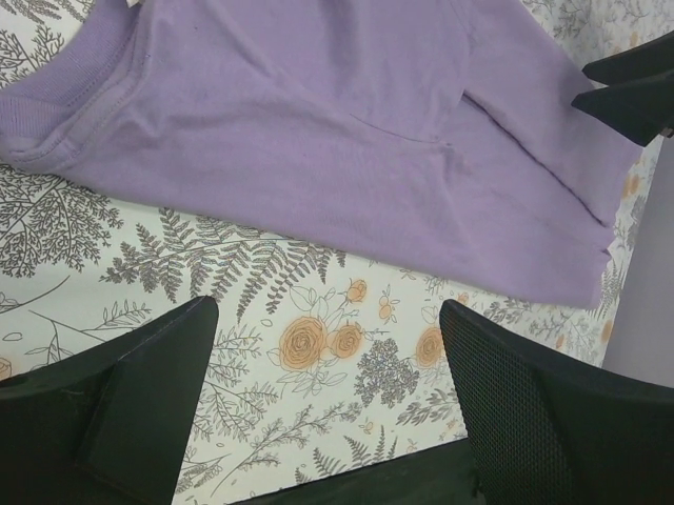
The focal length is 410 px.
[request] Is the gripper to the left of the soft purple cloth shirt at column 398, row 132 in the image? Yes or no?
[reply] Yes.
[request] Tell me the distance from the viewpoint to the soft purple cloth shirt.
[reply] 12.0 inches.
